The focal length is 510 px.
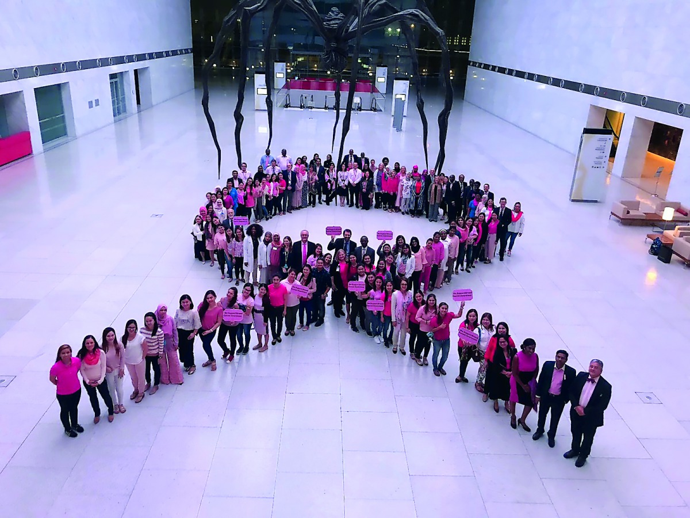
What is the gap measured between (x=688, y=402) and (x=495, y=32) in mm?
30109

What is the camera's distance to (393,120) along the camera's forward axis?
2702 cm

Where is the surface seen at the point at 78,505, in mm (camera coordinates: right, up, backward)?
(-2644, -2444, -5102)

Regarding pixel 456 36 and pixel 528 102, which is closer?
pixel 528 102

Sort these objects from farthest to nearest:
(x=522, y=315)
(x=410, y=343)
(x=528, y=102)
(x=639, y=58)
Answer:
(x=528, y=102) > (x=639, y=58) > (x=522, y=315) > (x=410, y=343)

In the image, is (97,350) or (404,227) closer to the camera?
(97,350)

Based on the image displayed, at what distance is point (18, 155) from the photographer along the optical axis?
708 inches

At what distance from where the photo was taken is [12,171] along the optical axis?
16.7m

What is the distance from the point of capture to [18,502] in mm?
5121

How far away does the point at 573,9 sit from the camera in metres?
22.1

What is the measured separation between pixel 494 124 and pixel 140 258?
23.3 meters

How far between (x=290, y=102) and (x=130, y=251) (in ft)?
73.6

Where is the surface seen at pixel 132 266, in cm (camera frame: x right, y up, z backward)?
(-427, -16, -1034)

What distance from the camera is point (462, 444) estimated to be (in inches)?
242

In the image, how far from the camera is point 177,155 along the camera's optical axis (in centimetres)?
1936

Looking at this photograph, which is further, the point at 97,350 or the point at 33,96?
the point at 33,96

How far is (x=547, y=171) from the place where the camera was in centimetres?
1936

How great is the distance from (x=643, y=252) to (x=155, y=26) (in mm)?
29569

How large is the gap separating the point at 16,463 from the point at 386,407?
14.0ft

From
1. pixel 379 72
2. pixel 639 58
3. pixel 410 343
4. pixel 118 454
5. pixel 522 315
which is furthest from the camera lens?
pixel 379 72

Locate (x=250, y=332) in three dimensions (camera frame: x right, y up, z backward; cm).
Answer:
(-152, -119, -831)

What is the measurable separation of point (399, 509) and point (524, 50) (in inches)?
1089

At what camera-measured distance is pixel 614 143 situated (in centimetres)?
2320
